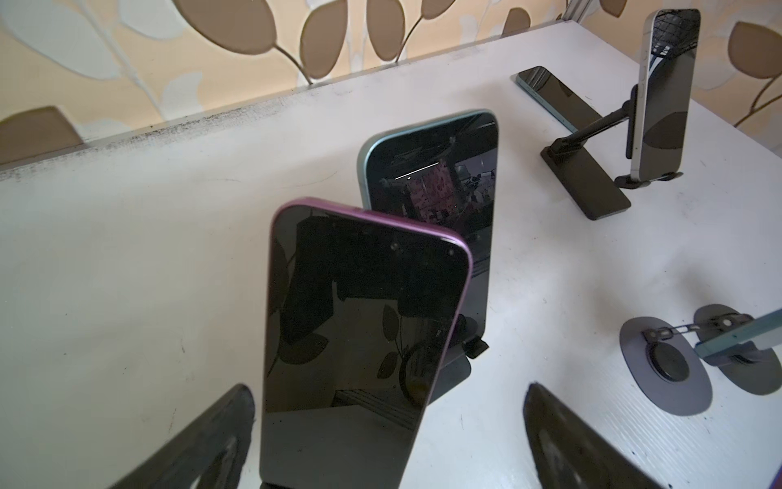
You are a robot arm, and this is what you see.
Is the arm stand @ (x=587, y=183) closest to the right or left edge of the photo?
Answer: right
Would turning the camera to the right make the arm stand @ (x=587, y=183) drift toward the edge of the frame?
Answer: no
